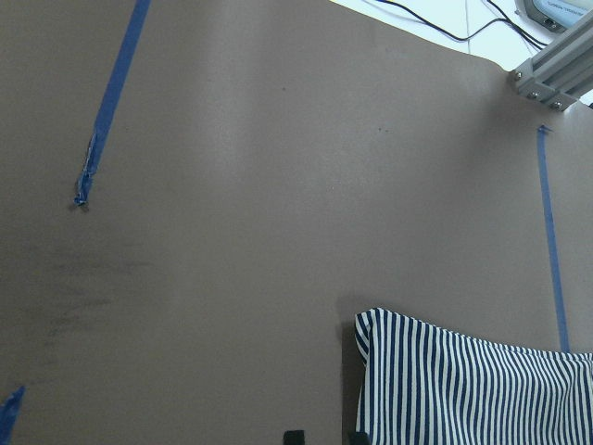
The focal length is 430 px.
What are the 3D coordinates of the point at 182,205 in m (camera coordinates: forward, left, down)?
(0.292, 0.077, -0.013)

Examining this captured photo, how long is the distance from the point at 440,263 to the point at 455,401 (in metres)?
0.105

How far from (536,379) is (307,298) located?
199 mm

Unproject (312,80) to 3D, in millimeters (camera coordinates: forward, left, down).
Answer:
(367, -13, -123)

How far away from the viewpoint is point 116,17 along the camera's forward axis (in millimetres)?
320

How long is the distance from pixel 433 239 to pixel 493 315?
0.260 ft

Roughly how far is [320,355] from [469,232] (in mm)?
176

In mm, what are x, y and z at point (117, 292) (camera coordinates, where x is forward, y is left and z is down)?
(260, 109, 41)

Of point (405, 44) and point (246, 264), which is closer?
point (246, 264)

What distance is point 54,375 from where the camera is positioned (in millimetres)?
236

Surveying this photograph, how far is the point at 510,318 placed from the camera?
0.360 meters

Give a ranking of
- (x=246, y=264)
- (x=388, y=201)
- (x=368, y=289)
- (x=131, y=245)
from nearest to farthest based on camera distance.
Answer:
(x=131, y=245), (x=246, y=264), (x=368, y=289), (x=388, y=201)

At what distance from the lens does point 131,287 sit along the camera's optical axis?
0.866ft

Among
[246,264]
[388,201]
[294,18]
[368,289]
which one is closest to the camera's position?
[246,264]

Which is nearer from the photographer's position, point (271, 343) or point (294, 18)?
point (271, 343)

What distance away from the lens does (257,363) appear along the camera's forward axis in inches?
10.86

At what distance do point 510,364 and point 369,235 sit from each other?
0.498 ft

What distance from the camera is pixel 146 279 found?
0.269 m

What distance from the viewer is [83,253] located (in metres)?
0.261

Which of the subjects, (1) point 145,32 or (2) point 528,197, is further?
(2) point 528,197

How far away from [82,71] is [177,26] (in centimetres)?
8.3

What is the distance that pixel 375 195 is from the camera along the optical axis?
351mm

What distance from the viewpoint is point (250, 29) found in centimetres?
36.1
